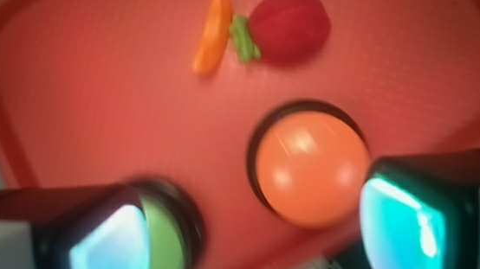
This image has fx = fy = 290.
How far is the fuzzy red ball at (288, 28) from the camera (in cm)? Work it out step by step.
Physical size: about 5.4 cm
Opposite edges: (256, 43), (325, 12)
Size in pixels = sqrt((325 - 256)^2 + (43 - 12)^2) = 76 px
Distance = focal length * physical size / size in pixels = 290 * 5.4 / 76 = 20.6 cm
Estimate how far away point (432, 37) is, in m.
0.229
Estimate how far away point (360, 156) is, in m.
0.187
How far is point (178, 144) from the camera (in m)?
0.229
